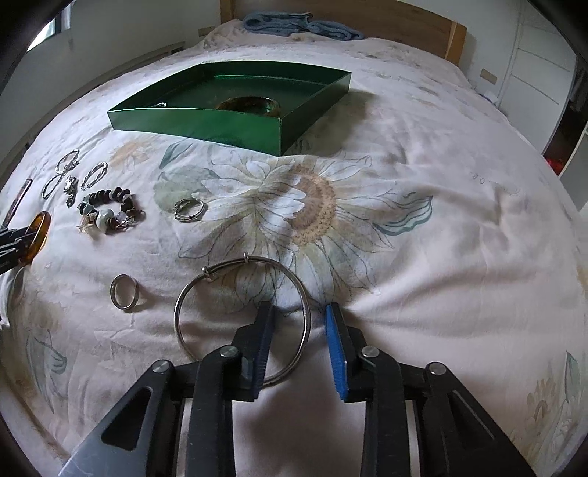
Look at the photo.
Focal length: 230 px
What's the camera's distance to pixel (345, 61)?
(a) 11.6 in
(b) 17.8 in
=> (b) 17.8 in
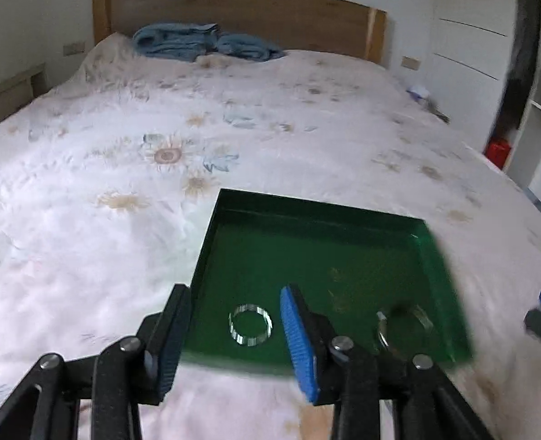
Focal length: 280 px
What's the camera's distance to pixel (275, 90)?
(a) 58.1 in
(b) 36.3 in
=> (b) 36.3 in
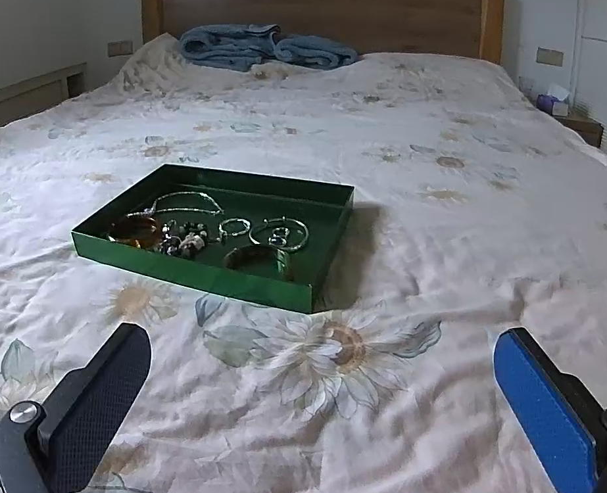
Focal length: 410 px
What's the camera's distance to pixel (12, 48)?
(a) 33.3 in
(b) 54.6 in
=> (b) 54.6 in
